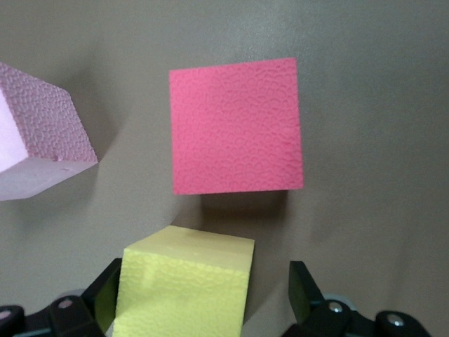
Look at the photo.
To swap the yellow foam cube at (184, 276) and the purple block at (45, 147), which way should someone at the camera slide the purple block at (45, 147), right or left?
right
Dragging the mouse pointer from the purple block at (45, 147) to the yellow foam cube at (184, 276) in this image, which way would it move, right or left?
right
